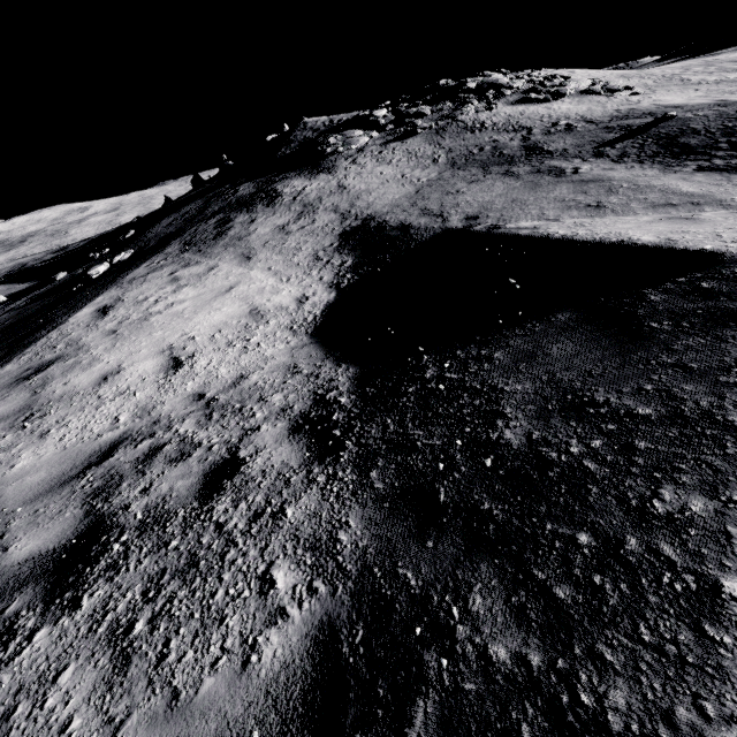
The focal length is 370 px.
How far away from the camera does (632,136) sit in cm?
1277

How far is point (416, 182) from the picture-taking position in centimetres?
1477

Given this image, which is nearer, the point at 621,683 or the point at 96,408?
the point at 621,683

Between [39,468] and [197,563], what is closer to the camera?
[197,563]

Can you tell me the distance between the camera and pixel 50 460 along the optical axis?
4504 mm

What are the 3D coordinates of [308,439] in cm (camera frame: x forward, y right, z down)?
(380, -62, 73)

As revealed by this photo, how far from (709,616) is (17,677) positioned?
11.4 feet

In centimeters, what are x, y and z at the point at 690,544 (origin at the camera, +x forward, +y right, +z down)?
(170, 148, 81)

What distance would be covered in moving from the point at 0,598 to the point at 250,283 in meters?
7.85

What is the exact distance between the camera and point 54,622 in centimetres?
237

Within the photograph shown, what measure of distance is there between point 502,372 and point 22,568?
172 inches

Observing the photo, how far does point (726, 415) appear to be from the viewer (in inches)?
87.4

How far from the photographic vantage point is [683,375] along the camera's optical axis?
2639mm

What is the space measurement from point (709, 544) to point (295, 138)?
1289 inches

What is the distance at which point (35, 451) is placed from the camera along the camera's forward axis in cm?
468

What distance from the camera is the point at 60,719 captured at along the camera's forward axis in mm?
1844

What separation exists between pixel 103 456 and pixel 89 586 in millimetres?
2147

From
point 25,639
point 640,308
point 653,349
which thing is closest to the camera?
point 25,639

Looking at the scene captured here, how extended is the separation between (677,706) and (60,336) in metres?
10.6

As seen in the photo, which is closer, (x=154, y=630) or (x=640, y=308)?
(x=154, y=630)

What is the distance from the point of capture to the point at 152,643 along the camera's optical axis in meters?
2.11

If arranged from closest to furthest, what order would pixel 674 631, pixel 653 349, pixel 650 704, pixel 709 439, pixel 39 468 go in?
pixel 650 704
pixel 674 631
pixel 709 439
pixel 653 349
pixel 39 468

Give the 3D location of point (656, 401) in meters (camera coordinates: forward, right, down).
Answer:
(2.53, 1.98, 0.23)
